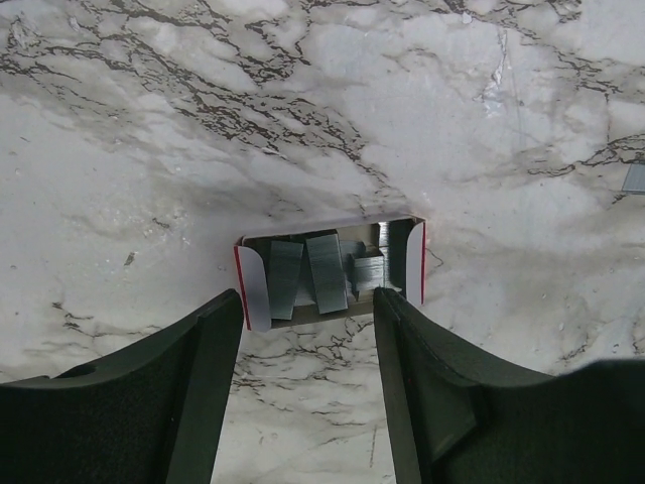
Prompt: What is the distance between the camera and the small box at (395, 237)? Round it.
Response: Around 16 centimetres

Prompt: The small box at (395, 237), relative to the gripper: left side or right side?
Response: Right

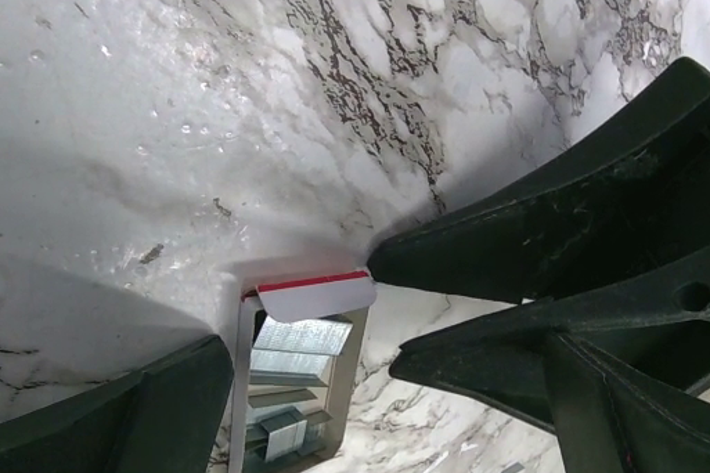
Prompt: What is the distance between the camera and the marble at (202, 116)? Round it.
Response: Around 12 centimetres

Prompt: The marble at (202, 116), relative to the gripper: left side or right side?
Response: Left

